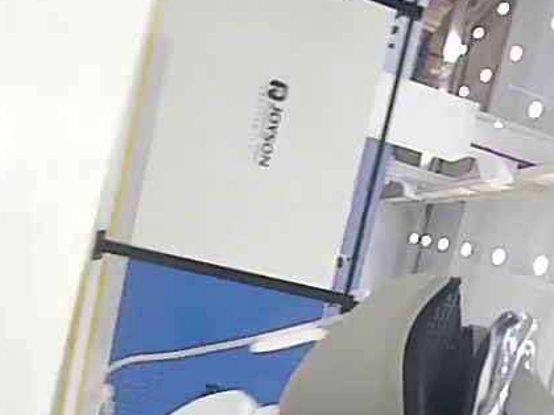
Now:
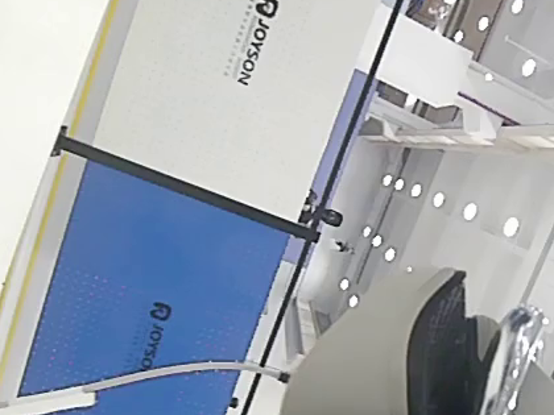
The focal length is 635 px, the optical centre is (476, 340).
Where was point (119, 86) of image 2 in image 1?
[150, 186]
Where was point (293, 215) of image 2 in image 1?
[326, 283]
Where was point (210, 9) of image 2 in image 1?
[225, 102]
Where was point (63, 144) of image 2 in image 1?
[104, 246]
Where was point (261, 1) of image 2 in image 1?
[272, 87]
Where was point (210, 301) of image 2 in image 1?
[257, 376]
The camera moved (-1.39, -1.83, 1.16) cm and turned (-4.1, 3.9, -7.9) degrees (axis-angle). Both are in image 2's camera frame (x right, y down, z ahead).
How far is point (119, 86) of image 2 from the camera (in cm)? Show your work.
Same point in image 1: (150, 186)
Lens distortion: too large to triangulate
Estimated depth ≈ 275.2 cm
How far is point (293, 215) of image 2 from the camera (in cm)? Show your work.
Same point in image 1: (326, 283)
Lens distortion: small
Without the rotation = (326, 283) rotated by (4.1, -3.9, 7.9) degrees = (291, 212)
Shift in y = 212 - 215 = -3 px, too small to triangulate
Estimated depth ≈ 308.2 cm
